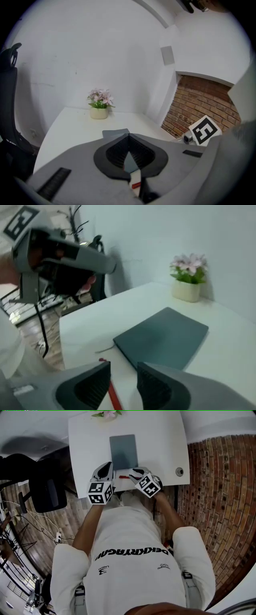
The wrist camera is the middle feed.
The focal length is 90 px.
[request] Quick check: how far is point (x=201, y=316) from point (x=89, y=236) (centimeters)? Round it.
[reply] Around 185 cm.
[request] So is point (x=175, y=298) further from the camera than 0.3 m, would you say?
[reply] Yes.
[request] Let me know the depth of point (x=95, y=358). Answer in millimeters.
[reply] Around 186 mm.
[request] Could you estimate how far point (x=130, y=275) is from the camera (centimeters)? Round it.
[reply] Around 85 cm.
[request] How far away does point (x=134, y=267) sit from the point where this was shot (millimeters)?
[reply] Around 763 mm.
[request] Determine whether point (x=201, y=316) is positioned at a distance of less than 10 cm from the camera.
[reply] No.
